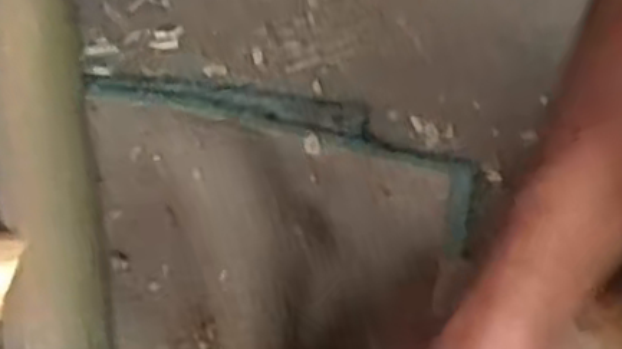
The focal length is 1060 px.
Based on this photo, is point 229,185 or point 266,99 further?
point 266,99

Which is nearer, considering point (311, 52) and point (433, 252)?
point (433, 252)

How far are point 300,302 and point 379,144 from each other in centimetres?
15.4

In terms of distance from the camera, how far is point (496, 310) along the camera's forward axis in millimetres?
387

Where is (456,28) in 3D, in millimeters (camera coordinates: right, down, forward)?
(106, -108, 813)

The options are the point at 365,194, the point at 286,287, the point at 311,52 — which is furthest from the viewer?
the point at 311,52

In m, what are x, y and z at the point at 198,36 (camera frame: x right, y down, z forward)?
(-0.082, -0.102, 0.781)

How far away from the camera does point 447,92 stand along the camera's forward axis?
29.95 inches

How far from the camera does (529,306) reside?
1.264ft

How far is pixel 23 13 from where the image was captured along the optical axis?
27.56 inches

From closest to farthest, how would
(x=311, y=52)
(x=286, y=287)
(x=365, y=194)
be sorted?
(x=286, y=287), (x=365, y=194), (x=311, y=52)

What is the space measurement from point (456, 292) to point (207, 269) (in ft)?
0.49

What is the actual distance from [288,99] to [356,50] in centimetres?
7.1

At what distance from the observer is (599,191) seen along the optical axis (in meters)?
0.40

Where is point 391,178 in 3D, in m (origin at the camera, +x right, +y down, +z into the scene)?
(0.051, 0.003, 0.697)

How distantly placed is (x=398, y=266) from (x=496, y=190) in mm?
93

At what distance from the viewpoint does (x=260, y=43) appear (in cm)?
78.1

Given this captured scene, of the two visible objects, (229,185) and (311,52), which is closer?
(229,185)

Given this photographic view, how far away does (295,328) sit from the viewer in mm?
599

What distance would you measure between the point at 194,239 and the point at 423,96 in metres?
0.21

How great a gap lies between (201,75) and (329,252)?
0.592ft

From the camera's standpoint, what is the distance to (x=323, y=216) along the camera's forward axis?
66.0cm

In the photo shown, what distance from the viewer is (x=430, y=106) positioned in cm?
75.1
